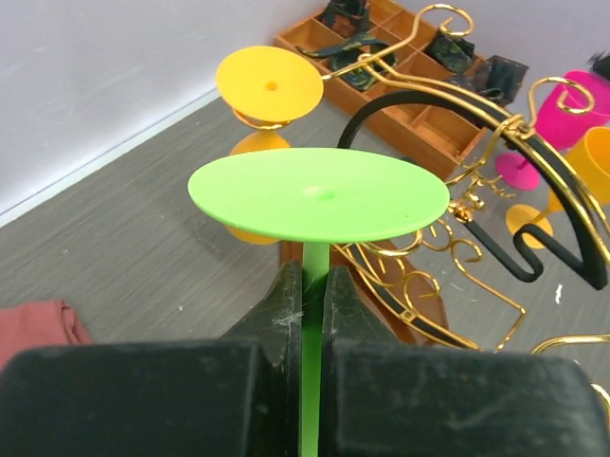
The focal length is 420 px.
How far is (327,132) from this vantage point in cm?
62.6

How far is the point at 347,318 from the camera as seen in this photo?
94mm

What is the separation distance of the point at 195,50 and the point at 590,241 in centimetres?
51.8

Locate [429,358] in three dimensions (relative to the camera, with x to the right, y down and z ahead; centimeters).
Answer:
(1.0, 1.1, 3.4)

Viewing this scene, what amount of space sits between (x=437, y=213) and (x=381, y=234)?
19 millimetres

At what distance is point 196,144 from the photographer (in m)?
0.573

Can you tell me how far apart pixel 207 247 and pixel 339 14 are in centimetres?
43.1

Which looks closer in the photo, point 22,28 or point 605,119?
point 22,28

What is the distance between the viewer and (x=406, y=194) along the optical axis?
0.117 metres

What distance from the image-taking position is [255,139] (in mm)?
337

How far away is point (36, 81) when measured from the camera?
0.423m

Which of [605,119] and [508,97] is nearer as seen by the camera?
[605,119]

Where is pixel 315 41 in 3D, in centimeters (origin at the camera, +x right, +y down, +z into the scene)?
(1.7, -32.0, 70.6)

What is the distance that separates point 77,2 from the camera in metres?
0.403

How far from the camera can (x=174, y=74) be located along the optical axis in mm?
565

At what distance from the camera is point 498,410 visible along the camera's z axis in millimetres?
31

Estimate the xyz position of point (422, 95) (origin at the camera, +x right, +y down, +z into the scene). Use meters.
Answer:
(0.086, -0.098, 0.301)

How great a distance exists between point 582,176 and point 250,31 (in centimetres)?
49.6

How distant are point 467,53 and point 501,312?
0.420 metres

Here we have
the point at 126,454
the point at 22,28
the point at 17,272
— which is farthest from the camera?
the point at 17,272

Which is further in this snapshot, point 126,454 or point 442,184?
point 442,184

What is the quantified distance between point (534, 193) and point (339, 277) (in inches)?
24.47

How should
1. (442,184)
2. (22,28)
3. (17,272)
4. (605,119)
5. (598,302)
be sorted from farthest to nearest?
(598,302), (605,119), (17,272), (22,28), (442,184)
